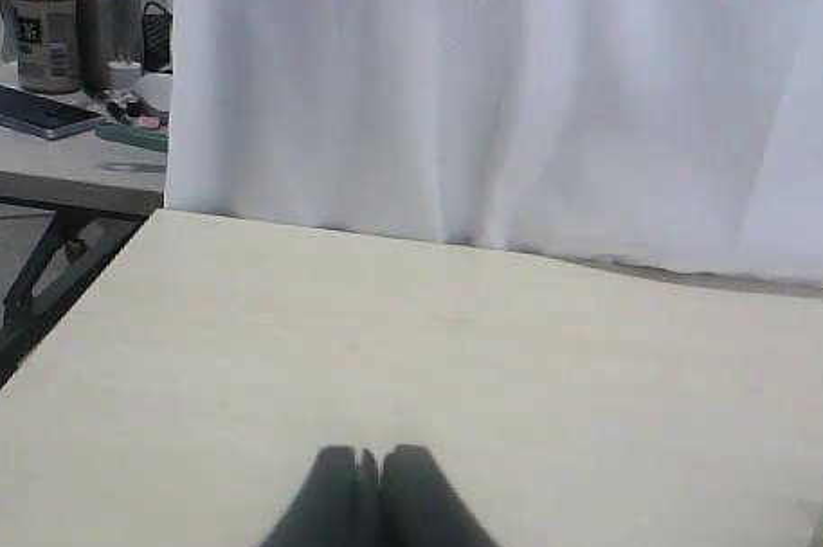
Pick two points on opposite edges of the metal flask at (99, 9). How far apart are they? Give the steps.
True size ≈ 6.3 cm
Edges: (78, 10), (139, 8)
Size in pixels = √((139 − 78)² + (10 − 8)²) = 61 px
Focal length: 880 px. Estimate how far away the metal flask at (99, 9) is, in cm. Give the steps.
Distance from the camera = focal length × true size / size in pixels = 880 × 6.3 / 61 = 90.9 cm
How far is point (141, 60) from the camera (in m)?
1.001
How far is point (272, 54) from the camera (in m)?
0.633
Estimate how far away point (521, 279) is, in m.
0.650
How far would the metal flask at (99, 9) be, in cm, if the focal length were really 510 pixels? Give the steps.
Distance from the camera = focal length × true size / size in pixels = 510 × 6.3 / 61 = 52.7 cm
